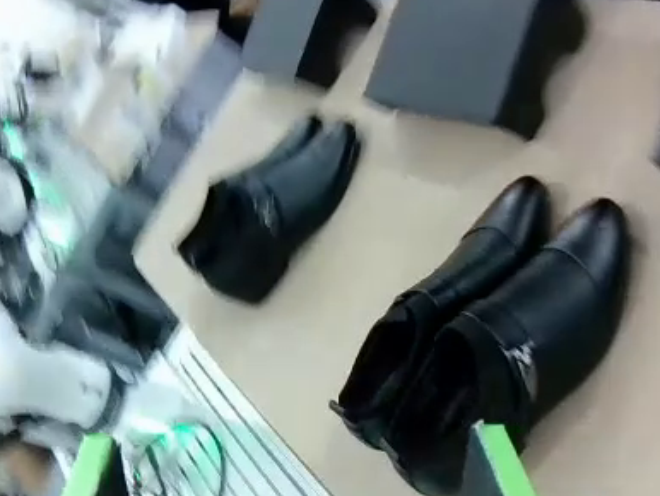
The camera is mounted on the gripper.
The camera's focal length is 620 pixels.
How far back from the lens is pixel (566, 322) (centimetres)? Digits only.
43.9
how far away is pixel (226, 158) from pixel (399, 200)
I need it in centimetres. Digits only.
45.2
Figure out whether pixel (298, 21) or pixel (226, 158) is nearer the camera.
pixel (298, 21)
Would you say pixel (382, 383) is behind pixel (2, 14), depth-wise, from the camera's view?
nope
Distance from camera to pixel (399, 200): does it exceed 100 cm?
nope
